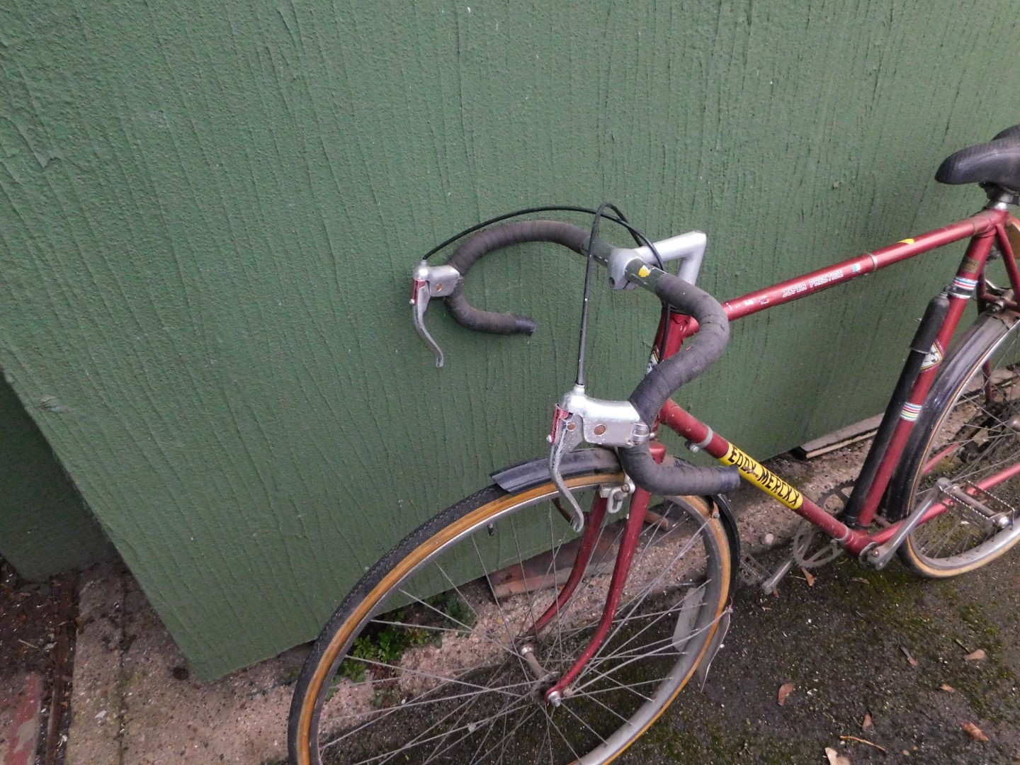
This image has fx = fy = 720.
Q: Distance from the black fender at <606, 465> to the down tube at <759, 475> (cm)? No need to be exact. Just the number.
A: 27
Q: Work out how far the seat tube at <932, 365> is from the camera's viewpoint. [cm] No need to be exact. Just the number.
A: 111
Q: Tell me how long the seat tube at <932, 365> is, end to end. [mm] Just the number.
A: 499
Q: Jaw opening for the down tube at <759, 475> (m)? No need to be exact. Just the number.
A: 0.03
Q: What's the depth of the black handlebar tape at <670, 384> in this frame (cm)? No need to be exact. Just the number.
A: 64
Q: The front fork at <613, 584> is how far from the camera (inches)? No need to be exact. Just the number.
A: 39
